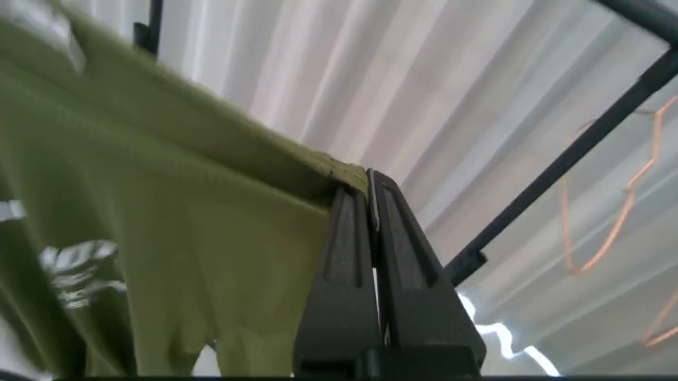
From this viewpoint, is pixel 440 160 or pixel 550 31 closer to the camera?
pixel 550 31

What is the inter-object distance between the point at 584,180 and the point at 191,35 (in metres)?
1.585

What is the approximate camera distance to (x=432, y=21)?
103.4 centimetres

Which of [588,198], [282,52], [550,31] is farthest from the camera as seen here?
[282,52]

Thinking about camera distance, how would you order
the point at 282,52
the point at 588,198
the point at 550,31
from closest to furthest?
the point at 550,31, the point at 588,198, the point at 282,52

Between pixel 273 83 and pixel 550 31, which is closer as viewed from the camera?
pixel 550 31

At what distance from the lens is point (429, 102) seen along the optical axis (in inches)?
45.23

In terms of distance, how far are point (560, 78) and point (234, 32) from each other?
1127 millimetres

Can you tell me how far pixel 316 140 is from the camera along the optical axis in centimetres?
141.2

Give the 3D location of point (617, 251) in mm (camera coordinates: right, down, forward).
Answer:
(904, 201, 1094)

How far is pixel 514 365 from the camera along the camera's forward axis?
139.5 cm

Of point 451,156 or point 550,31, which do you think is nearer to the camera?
point 550,31

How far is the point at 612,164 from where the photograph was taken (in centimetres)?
98.7

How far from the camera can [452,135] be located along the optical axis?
114.9 centimetres

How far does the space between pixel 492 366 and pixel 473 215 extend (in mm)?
629

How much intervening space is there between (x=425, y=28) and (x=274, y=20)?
1.878 feet

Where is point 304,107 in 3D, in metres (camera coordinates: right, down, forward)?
(-0.131, -0.332, 1.394)

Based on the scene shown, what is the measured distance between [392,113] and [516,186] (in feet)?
1.590

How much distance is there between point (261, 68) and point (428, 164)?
0.778 meters

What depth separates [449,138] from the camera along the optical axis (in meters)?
1.156

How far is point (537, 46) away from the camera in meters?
0.932

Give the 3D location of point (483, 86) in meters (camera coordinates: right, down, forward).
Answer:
(0.445, -0.313, 1.038)

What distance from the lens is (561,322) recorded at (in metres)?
1.297
